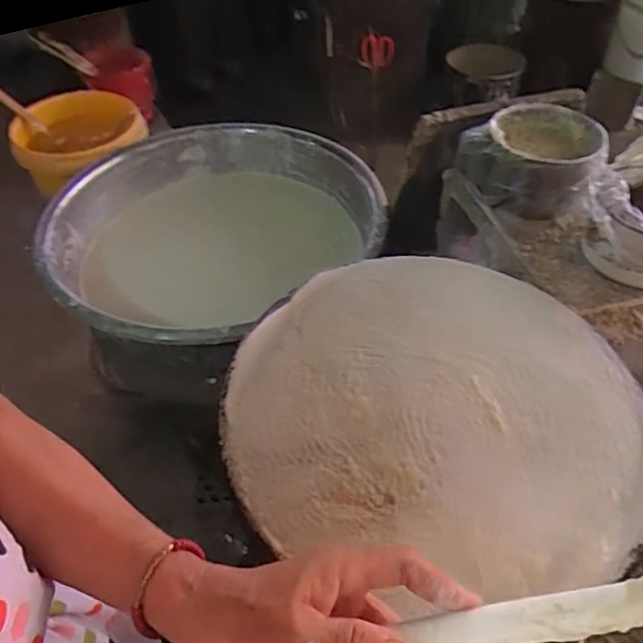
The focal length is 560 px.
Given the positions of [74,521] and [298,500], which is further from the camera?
[298,500]

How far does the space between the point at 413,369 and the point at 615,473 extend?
0.628 ft

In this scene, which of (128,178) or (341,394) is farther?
(128,178)

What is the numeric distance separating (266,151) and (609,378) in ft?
2.69

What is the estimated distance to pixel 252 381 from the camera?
1.759 ft

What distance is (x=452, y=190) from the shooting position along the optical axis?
863 millimetres

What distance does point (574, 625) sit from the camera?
282 mm

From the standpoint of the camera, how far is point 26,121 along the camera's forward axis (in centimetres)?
116.8

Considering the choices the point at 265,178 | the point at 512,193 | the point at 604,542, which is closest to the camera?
the point at 604,542

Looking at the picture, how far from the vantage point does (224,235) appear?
1.17m

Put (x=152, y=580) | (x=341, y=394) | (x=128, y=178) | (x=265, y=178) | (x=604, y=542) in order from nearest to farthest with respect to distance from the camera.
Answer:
(x=152, y=580), (x=604, y=542), (x=341, y=394), (x=128, y=178), (x=265, y=178)

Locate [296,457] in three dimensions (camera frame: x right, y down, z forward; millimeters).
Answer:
(-22, 117, 481)

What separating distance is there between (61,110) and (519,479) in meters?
1.14

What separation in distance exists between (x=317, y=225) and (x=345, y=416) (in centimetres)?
67.8

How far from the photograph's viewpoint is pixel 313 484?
466mm

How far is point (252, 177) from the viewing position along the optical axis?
3.829 feet

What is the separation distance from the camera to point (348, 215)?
1.09m

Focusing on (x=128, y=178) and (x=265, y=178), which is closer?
(x=128, y=178)

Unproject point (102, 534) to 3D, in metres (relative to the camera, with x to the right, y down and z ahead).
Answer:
(-0.124, 0.121, 0.317)

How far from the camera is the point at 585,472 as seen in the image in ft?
1.56

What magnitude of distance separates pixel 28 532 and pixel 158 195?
0.93m

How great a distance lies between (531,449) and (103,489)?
34.6 cm

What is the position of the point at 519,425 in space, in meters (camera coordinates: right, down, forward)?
(0.177, 0.093, 0.501)
